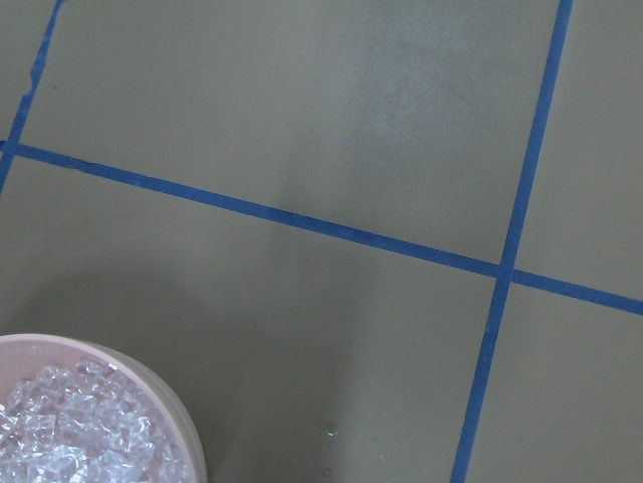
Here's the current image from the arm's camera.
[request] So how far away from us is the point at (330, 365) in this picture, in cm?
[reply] Around 34.4 centimetres.
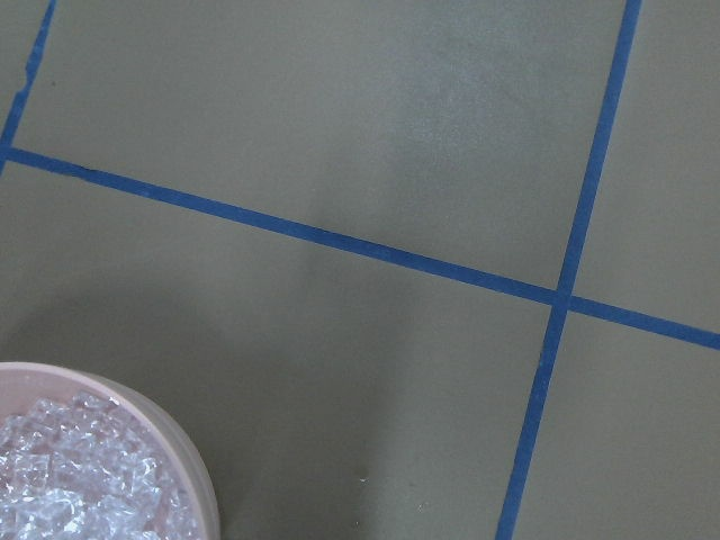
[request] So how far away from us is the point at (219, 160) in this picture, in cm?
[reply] Around 36.2 centimetres.
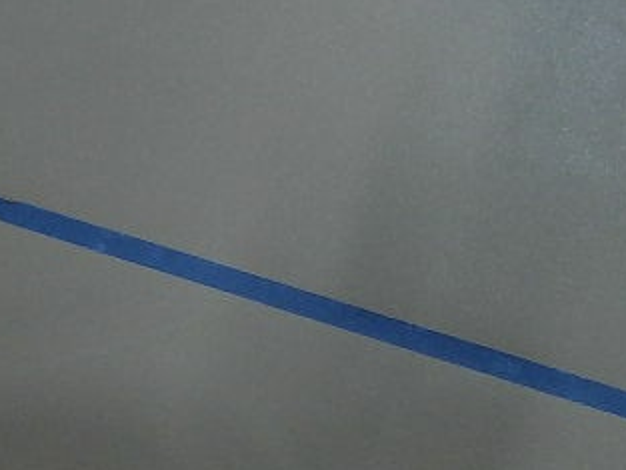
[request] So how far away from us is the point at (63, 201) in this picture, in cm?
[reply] Around 39.3 centimetres.
